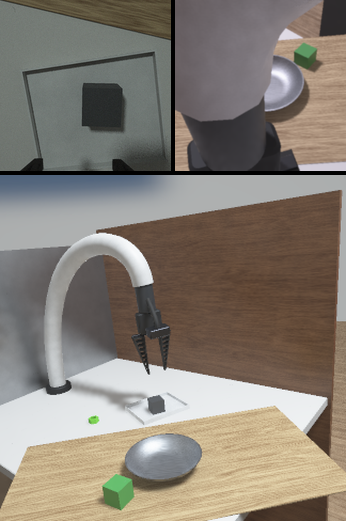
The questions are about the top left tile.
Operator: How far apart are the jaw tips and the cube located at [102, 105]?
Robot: 3.1in in a straight line.
